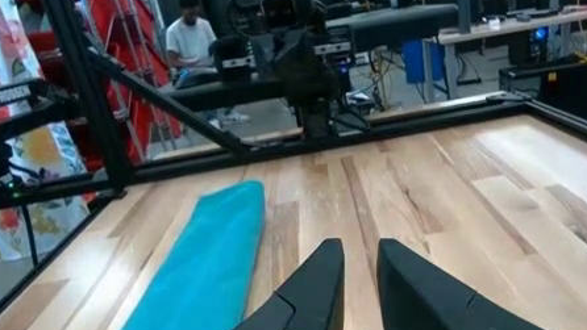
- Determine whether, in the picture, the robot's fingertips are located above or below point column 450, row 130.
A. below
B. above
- A. below
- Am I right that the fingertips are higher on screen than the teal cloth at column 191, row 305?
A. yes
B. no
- A. yes
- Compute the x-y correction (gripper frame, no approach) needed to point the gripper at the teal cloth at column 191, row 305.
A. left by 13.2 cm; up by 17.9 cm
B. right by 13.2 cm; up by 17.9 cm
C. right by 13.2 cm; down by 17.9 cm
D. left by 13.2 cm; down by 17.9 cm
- D. left by 13.2 cm; down by 17.9 cm
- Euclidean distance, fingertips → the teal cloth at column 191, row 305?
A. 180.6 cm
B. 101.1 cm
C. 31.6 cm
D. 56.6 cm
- C. 31.6 cm
